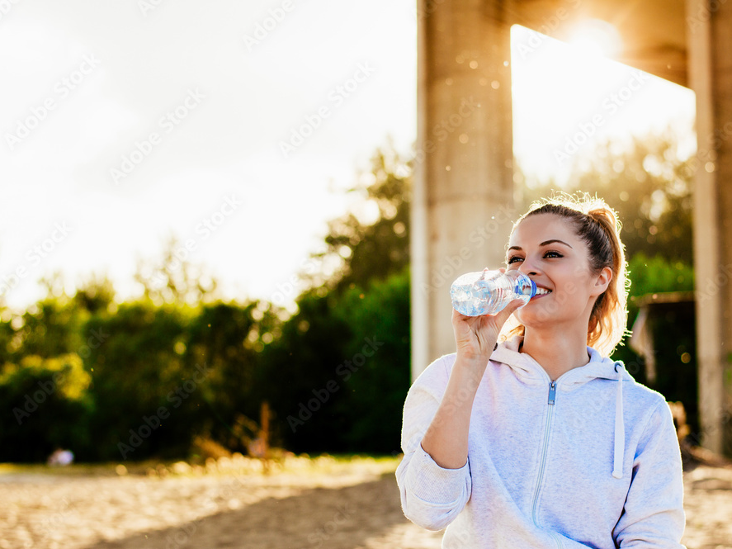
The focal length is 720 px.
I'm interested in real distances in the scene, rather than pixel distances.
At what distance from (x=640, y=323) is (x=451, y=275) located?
4120 millimetres

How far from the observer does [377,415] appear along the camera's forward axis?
1647 centimetres

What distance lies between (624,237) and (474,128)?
15074 millimetres

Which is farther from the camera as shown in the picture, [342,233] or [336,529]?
[342,233]

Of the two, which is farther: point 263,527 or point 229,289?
point 229,289

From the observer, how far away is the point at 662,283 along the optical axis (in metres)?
14.3

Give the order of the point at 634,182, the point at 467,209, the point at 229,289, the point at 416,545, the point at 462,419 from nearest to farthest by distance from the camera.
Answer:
the point at 462,419 → the point at 416,545 → the point at 467,209 → the point at 634,182 → the point at 229,289

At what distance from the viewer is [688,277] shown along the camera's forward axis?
14647mm

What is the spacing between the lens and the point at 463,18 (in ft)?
28.0

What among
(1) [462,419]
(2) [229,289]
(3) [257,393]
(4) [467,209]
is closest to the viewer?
(1) [462,419]

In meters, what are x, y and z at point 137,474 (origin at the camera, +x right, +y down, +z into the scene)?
(-3.66, 3.20, 11.49)

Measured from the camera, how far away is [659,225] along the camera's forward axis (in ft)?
78.8

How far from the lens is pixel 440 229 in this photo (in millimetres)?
8802

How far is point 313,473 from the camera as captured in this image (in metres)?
10.5

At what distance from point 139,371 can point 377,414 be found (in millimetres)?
5968

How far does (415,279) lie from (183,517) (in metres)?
4.15

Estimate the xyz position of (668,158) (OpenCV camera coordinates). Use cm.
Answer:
(1103, -421, 2591)

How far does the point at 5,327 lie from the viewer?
2308cm

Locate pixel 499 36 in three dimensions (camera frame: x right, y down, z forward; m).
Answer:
(1.64, -2.92, 8.78)

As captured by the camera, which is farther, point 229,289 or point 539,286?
point 229,289

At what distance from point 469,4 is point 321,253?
68.2ft

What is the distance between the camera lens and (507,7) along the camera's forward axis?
8.85 m

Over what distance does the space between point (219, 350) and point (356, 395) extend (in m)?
3.34
